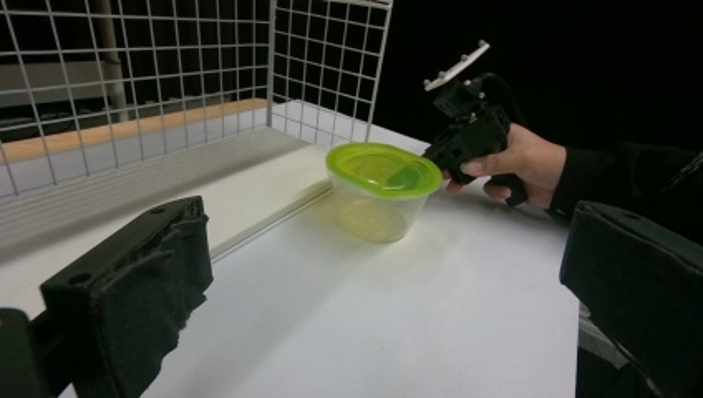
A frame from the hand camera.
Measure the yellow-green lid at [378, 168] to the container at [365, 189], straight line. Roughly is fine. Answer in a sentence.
Between the yellow-green lid at [378, 168] and the container at [365, 189], the distance is 84mm.
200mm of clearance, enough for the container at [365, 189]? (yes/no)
Yes.
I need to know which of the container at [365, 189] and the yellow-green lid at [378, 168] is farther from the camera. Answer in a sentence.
Between the container at [365, 189] and the yellow-green lid at [378, 168], the greater distance from the camera belongs to the yellow-green lid.
